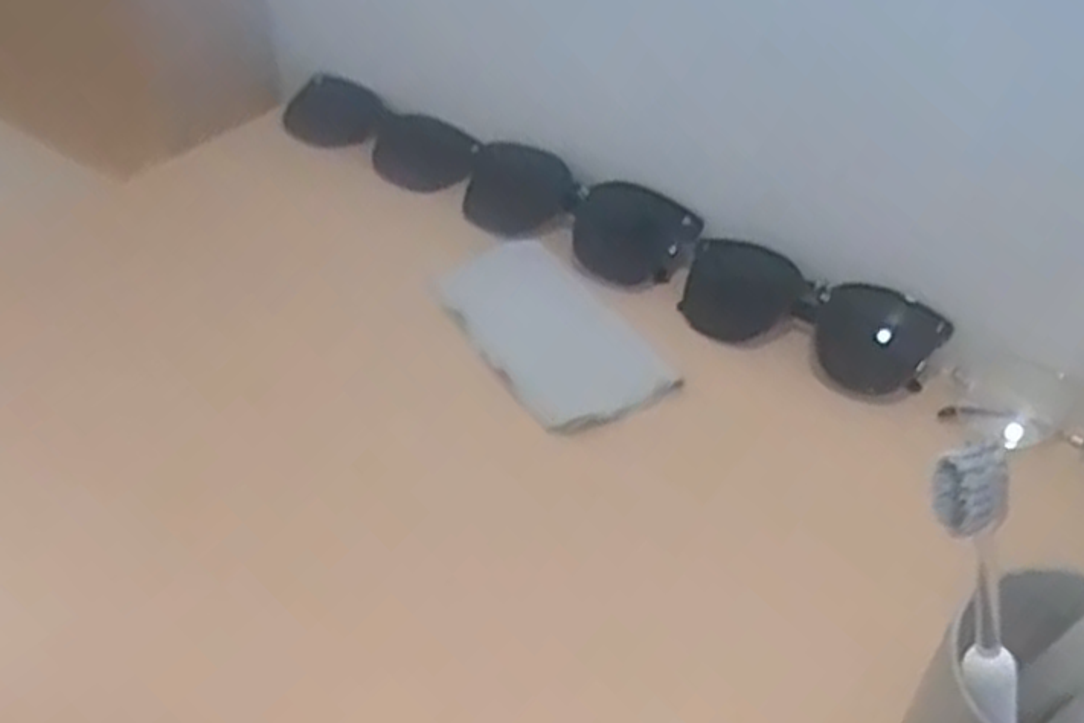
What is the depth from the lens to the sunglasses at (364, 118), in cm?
66.7
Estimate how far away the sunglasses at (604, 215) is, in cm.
62.1
